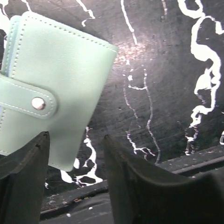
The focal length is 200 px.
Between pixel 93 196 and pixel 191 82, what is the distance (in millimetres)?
158

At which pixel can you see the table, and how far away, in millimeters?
[173, 46], 173 millimeters

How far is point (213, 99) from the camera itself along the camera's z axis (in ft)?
0.68

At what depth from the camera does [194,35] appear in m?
0.17

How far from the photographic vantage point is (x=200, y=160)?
0.24 metres

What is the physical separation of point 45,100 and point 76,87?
2.3 centimetres

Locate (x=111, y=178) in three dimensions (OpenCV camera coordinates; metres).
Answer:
(0.000, 0.038, 0.117)

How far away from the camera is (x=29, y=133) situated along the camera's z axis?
0.14 meters

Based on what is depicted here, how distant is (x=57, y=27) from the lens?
0.12m

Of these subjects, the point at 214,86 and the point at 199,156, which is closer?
the point at 214,86

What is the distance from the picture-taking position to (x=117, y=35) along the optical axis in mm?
157

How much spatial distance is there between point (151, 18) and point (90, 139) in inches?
4.44

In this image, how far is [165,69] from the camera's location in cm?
18.0

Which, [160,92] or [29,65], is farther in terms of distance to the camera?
[160,92]

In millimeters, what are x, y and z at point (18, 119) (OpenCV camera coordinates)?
(-67, 5, 136)

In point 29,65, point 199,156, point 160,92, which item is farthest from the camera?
point 199,156

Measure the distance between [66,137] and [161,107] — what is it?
0.305 ft

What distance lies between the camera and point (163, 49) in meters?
0.17
